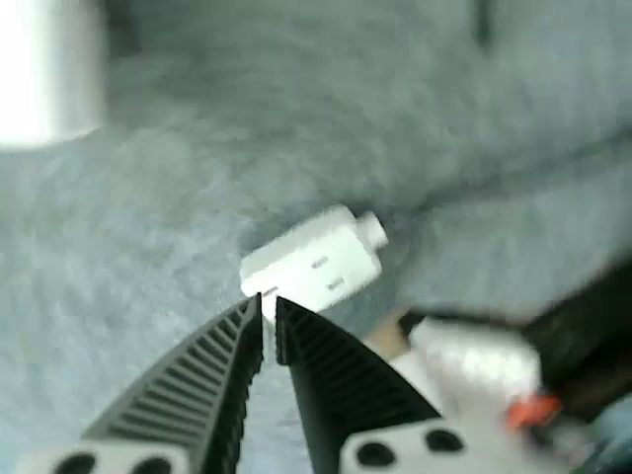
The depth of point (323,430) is three inches.
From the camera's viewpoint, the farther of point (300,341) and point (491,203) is point (491,203).
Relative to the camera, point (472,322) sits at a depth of eight inches.
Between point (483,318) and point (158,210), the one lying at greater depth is point (483,318).
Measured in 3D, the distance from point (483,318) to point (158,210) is six inches.
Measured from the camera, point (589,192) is seven inches away.
